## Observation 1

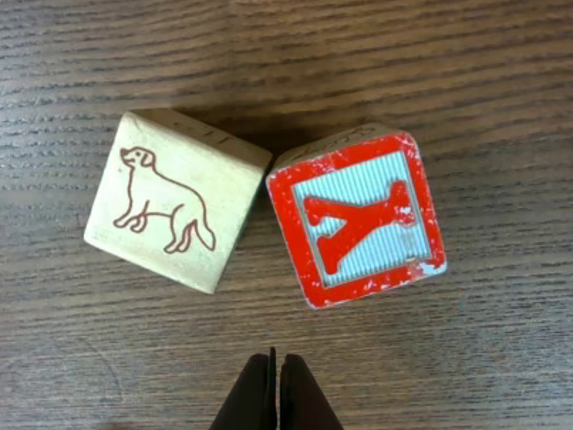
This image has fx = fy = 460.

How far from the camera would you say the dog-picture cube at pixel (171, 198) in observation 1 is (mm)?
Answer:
about 92 mm
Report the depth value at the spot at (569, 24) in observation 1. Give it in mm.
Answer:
about 108 mm
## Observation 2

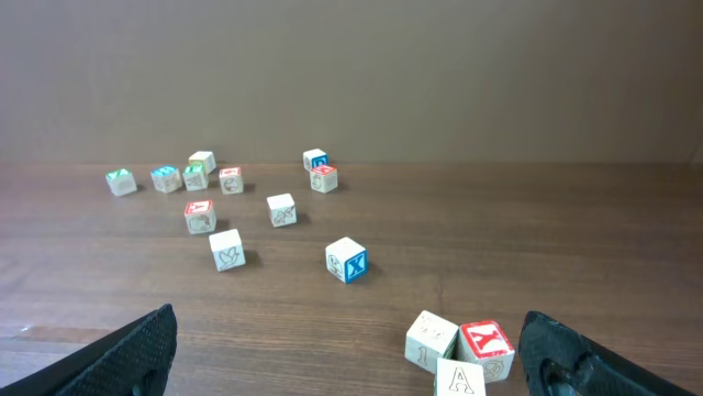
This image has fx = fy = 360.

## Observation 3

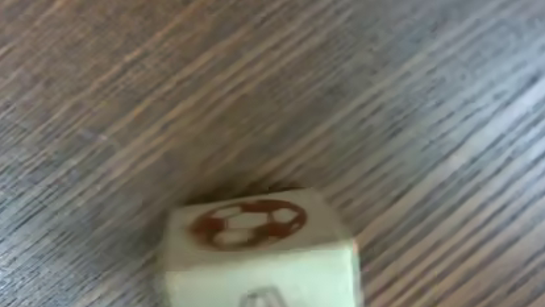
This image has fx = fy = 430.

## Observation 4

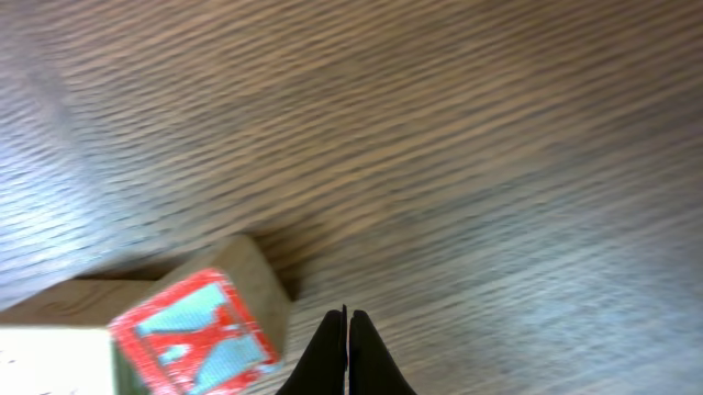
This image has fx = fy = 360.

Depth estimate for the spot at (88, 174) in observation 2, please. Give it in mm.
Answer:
about 608 mm
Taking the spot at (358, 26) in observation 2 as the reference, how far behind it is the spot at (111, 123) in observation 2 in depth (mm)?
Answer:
about 105 mm
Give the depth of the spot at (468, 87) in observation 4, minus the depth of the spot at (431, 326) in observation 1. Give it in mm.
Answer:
-22 mm
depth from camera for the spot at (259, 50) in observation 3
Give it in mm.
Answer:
about 86 mm
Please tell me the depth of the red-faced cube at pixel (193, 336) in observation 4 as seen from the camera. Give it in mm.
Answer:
about 82 mm
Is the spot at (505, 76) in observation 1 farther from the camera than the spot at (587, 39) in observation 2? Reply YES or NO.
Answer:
NO
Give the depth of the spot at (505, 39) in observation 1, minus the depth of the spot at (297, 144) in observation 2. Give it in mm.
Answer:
-503 mm
